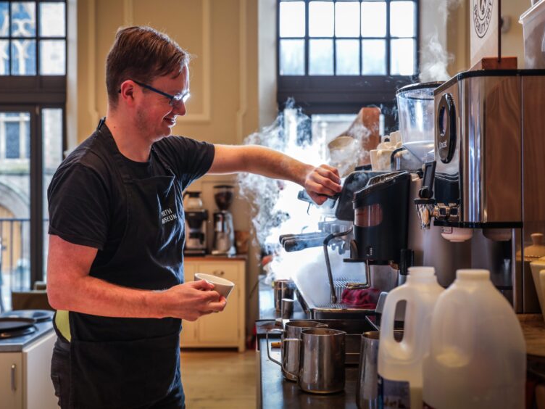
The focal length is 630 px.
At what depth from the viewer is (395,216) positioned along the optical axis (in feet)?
6.04

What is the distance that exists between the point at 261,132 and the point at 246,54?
2.52ft

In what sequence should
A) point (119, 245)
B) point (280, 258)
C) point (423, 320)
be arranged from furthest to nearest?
point (280, 258), point (119, 245), point (423, 320)

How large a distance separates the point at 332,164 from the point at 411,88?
1300mm

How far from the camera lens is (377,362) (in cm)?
116

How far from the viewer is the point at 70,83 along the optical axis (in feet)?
20.4

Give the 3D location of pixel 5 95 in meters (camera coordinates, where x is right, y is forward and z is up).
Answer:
(-2.62, 6.16, 1.07)

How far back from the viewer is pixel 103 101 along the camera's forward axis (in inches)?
241

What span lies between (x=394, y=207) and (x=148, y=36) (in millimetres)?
834

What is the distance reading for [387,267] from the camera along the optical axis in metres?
2.23

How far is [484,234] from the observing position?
150cm

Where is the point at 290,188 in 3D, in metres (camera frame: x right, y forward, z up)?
(0.11, 4.05, 0.10)

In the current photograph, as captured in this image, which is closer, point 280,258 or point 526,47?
point 526,47

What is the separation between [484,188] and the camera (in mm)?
1335

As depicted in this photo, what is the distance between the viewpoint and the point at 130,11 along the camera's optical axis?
6094mm

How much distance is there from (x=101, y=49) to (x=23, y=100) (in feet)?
3.03

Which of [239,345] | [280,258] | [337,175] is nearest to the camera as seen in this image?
[337,175]

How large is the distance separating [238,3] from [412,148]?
4.67m

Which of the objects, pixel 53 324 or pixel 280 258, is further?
pixel 280 258

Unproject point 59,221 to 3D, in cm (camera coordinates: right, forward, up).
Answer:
(-49, 145, -4)

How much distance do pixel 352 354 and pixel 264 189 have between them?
180 inches

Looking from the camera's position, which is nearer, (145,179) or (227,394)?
(145,179)

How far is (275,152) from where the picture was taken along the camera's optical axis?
2.15 meters
